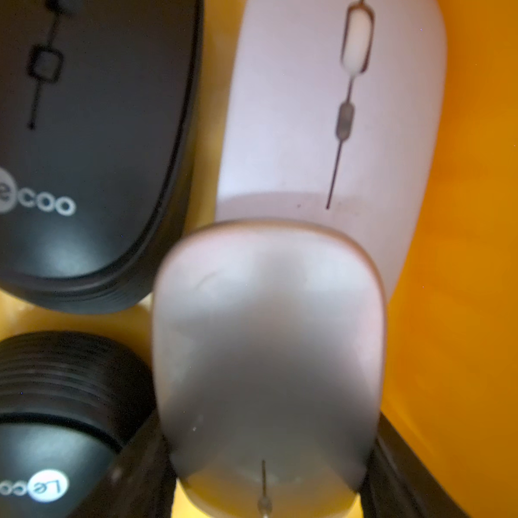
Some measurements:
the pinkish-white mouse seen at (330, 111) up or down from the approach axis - Up.
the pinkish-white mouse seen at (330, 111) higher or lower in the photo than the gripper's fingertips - Higher.
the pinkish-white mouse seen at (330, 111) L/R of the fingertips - Right.
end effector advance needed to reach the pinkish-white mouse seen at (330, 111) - 1.7 centimeters.
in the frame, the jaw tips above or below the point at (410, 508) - Above.
